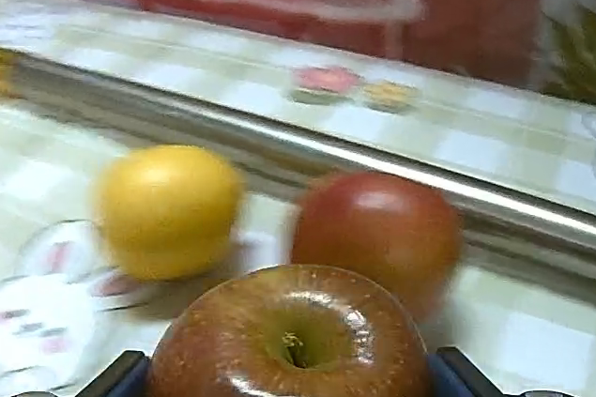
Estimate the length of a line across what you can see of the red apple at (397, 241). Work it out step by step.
Real size ≈ 6.1 cm
Edges: (303, 197), (454, 268)
Apparent size = √((454 − 303)² + (268 − 197)²) = 167 px
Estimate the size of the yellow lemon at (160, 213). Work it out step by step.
Real size ≈ 5.6 cm
Edges: (96, 213), (236, 213)
Apparent size = 236 − 96 = 140 px
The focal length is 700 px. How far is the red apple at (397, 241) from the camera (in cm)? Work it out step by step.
Depth = focal length × real size ÷ apparent size = 700 × 6.1 ÷ 167 = 25.6 cm
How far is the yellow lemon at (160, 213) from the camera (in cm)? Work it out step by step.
Depth = focal length × real size ÷ apparent size = 700 × 5.6 ÷ 140 = 28.0 cm
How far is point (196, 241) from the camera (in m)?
0.273
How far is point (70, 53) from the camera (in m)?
0.475
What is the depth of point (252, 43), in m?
0.480
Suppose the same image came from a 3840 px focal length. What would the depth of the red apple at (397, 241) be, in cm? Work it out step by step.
Depth = focal length × real size ÷ apparent size = 3840 × 6.1 ÷ 167 = 140.3 cm
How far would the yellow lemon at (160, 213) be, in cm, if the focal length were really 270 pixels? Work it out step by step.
Depth = focal length × real size ÷ apparent size = 270 × 5.6 ÷ 140 = 10.8 cm
